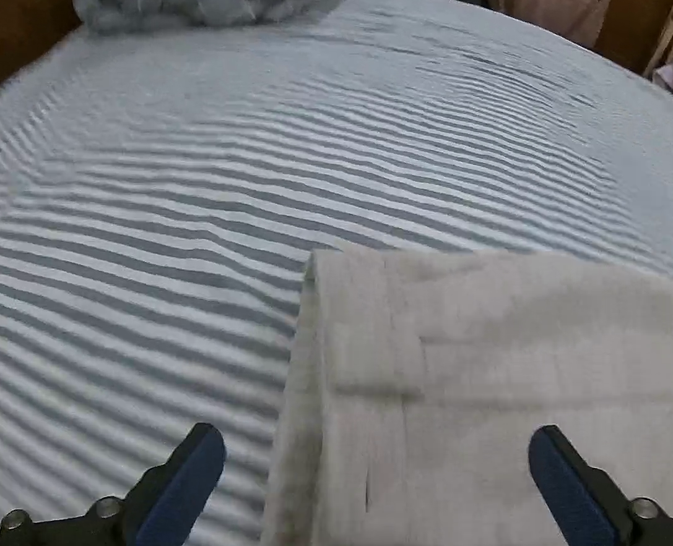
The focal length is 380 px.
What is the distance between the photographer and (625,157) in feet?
1.39

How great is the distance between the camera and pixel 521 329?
9.08 inches

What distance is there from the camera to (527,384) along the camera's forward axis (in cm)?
20.9

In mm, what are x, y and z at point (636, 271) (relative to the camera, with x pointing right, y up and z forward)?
(280, 10, 278)

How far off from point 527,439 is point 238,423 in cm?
16.8

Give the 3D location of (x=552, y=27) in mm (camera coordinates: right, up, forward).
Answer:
(1689, 2119, 2290)

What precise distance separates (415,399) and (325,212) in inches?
6.03

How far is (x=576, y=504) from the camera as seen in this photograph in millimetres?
67

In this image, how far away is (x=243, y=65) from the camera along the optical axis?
44.9 cm

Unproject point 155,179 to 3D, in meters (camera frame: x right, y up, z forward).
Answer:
(-0.160, 0.085, 0.302)

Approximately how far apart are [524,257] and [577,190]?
0.561ft

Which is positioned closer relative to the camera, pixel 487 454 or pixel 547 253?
pixel 487 454

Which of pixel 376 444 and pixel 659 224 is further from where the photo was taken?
pixel 659 224

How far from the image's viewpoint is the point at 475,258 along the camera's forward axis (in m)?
0.25

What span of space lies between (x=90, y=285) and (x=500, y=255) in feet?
0.98

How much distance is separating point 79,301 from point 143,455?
4.88 inches

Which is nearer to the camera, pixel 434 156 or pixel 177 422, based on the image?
pixel 177 422

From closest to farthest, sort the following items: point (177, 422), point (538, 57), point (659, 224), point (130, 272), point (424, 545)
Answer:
point (424, 545)
point (177, 422)
point (130, 272)
point (659, 224)
point (538, 57)

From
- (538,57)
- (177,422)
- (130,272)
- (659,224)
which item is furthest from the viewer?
(538,57)

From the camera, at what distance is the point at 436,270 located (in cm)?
24.6

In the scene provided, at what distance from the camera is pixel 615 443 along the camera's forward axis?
0.18m

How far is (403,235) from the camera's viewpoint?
27.7 cm

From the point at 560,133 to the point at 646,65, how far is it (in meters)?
3.53
